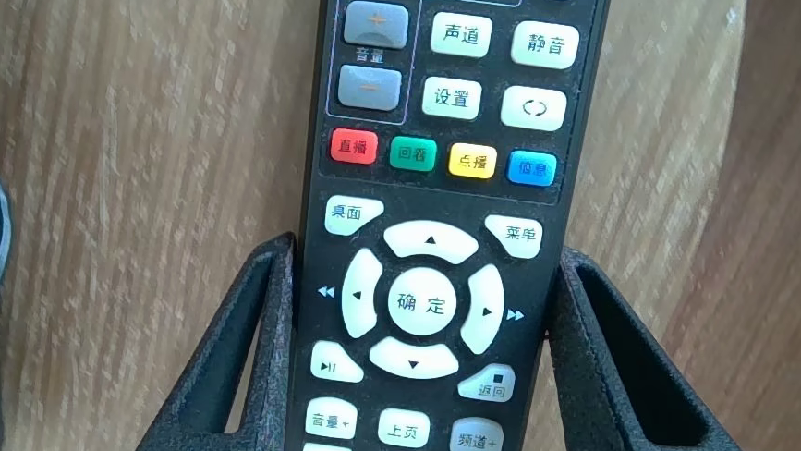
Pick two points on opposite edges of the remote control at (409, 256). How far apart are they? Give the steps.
True span ~ 4.6 cm
Edges: (301, 245), (555, 271)
Apparent span = sqrt((555 - 301)**2 + (271 - 245)**2) = 255 px
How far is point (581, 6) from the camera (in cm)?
9.7
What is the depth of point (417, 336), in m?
0.112
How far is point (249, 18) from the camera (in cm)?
12.1
